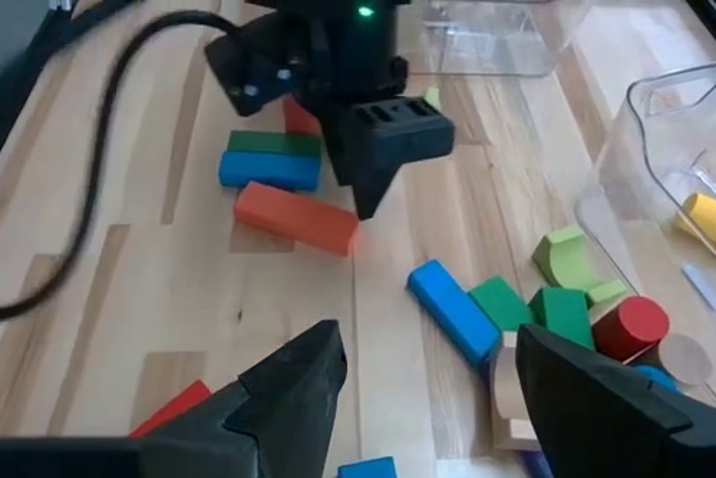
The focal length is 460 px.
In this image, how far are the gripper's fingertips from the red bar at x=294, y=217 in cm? 25.0 centimetres
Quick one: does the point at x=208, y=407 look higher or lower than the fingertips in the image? lower
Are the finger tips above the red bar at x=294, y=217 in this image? no
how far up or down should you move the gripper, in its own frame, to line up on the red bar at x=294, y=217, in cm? 3.4 centimetres down
